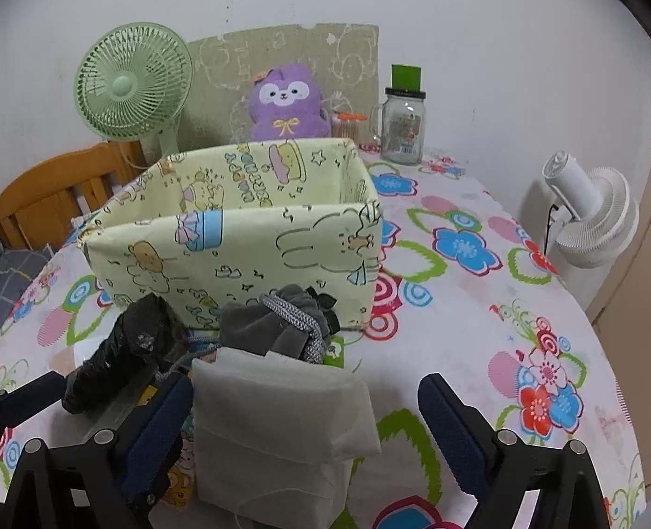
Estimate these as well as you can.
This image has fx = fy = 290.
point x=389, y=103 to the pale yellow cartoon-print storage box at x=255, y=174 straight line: 314 mm.
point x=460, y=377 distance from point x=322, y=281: 114 mm.
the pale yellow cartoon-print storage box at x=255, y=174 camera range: 271 mm.
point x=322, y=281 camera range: 167 mm.
